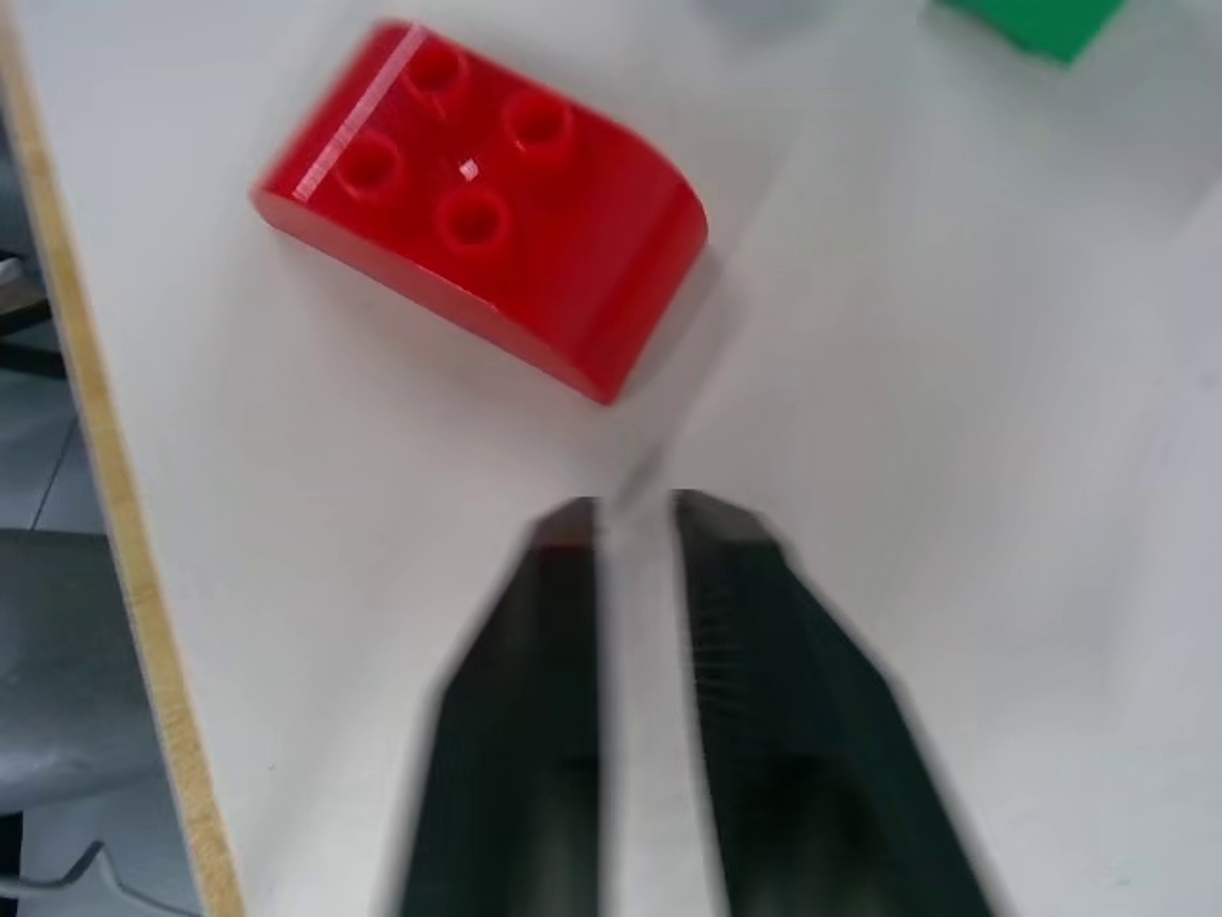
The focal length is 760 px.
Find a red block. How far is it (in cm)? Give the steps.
Location: (440, 172)
Endpoints: (320, 107), (671, 296)
Size in the image = √((671 - 320)² + (296 - 107)²) = 399 px
Actual size ≈ 5.4 cm
Distance = focal length · actual size / size in the image = 760 · 5.4 / 399 = 10.3 cm
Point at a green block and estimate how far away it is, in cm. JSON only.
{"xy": [1062, 37], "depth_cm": 11.7}
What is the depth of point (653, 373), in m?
0.117
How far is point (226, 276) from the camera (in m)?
0.120
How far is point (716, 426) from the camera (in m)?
0.115
